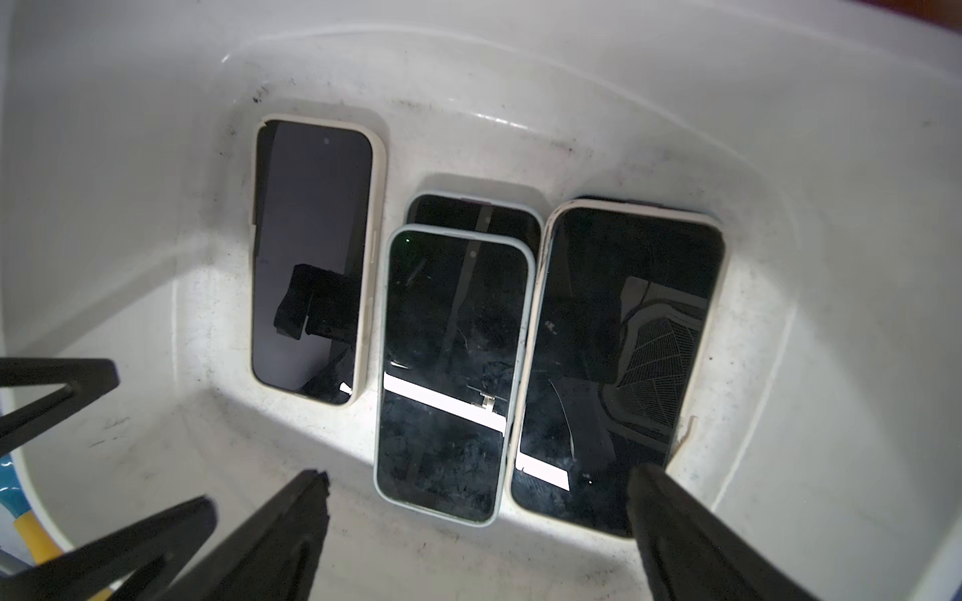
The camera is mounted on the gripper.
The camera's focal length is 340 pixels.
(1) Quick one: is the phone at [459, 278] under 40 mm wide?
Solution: no
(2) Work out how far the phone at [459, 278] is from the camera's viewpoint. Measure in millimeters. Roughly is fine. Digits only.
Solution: 171
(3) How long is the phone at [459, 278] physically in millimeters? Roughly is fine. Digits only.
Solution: 150
